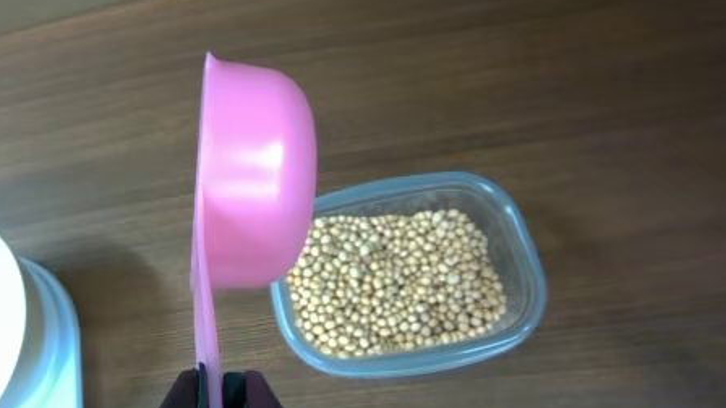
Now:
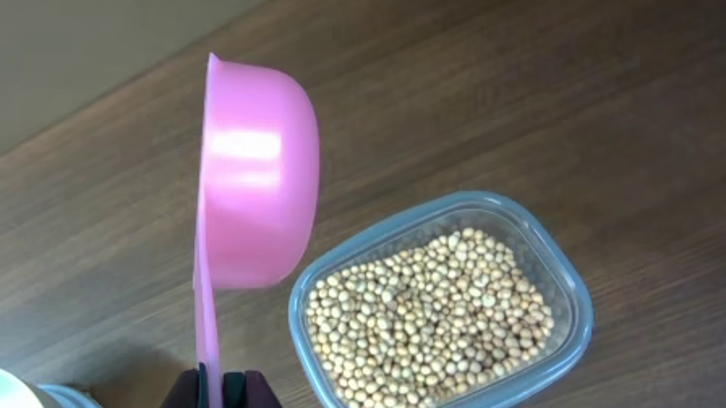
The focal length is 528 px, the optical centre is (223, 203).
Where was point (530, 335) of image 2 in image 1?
[481, 316]
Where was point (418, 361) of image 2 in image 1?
[377, 313]
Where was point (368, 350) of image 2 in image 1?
[335, 292]
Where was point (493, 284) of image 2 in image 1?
[461, 264]
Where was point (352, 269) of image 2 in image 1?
[339, 218]
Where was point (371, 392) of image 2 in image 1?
[329, 328]
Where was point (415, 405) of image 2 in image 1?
[364, 349]
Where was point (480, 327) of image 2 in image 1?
[439, 299]
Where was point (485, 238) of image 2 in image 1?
[466, 222]
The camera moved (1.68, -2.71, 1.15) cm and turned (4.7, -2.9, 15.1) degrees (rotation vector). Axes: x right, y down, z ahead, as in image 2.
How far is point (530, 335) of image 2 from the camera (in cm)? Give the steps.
Same point in image 1: (481, 316)
Lens distortion: small
Corrected for the turn = (481, 316) rotated by (-4.7, 2.9, -15.1) degrees = (547, 287)
Parallax in y = 287 - 335 = -48 px
Pixels from centre = 287 - 203 = 84 px
Depth = (focal length * move down - pixels from centre * move ahead) / parallax = (528 * (-2.71) - 84 * 1.15) / (-48) = (-1430.88 - 96.6) / (-48) = -1527.48 / (-48) = 31.8 cm
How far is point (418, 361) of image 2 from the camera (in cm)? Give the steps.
Same point in image 1: (377, 313)
Lens distortion: small
Corrected for the turn = (377, 313) rotated by (-4.7, 2.9, -15.1) degrees = (439, 311)
Parallax in y = 311 - 361 = -50 px
Pixels from centre = 311 - 203 = 108 px
Depth = (focal length * move down - pixels from centre * move ahead) / parallax = (528 * (-2.71) - 108 * 1.15) / (-50) = (-1430.88 - 124.2) / (-50) = -1555.08 / (-50) = 31.1 cm
